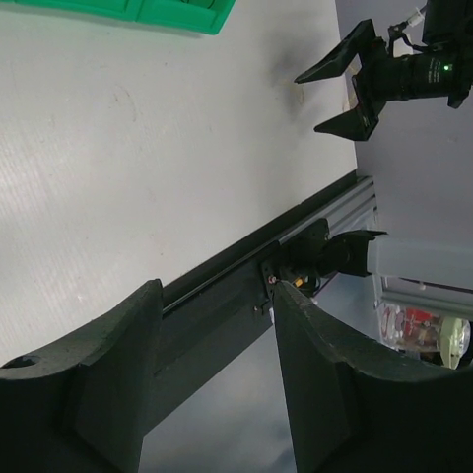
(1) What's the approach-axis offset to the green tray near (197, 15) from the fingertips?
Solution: Roughly 0.401 m
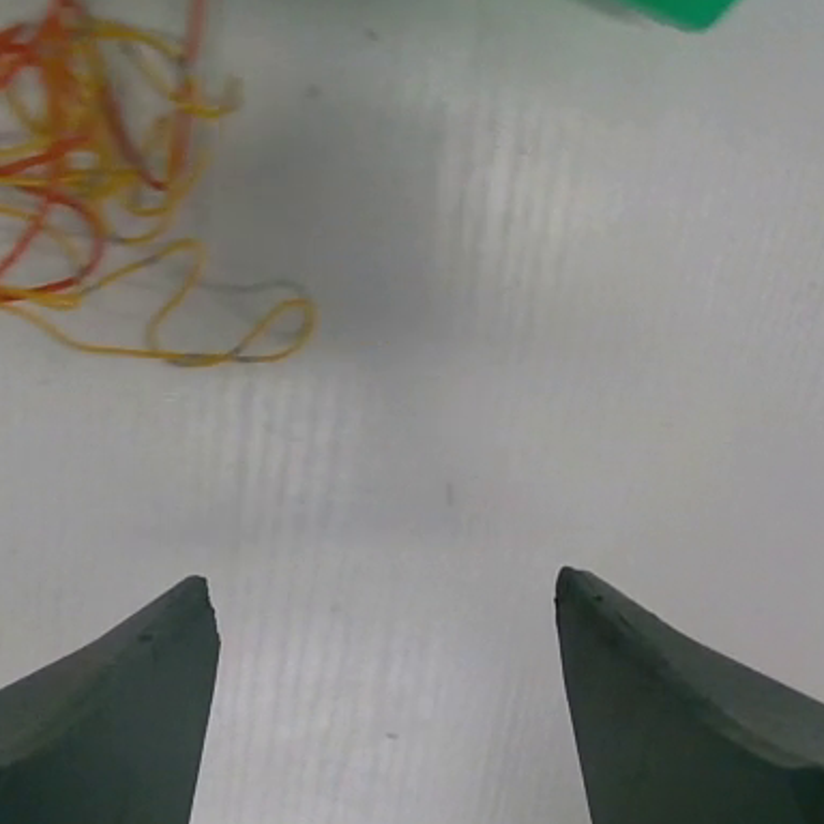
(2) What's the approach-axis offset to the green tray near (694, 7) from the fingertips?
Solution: Roughly 0.076 m
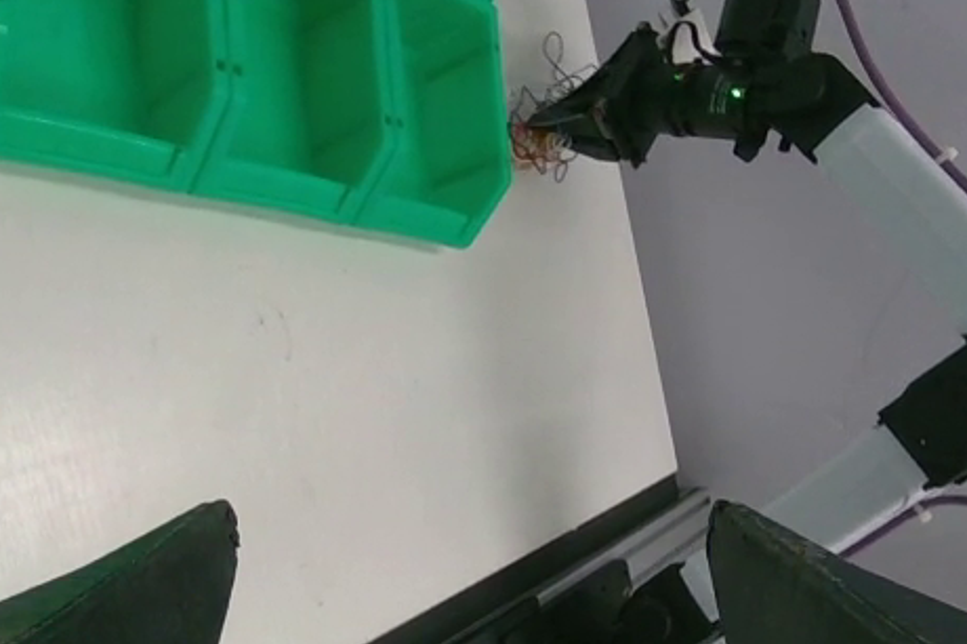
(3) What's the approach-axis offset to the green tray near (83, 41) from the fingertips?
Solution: Roughly 0.377 m
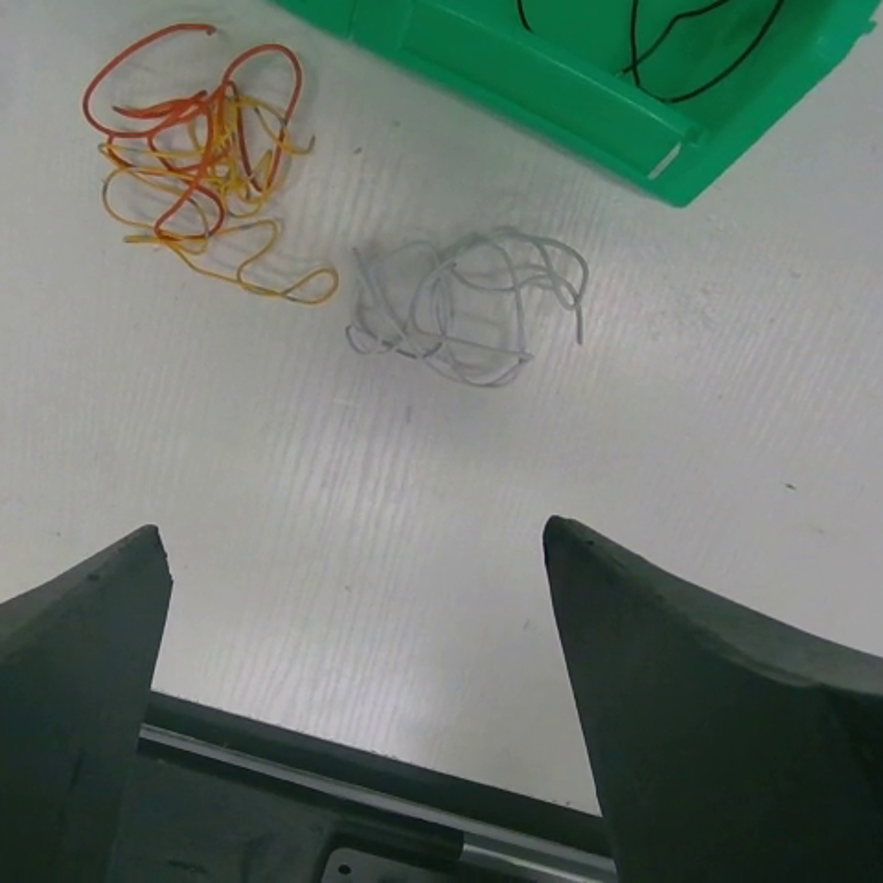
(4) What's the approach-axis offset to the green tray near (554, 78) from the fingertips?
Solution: Roughly 0.138 m
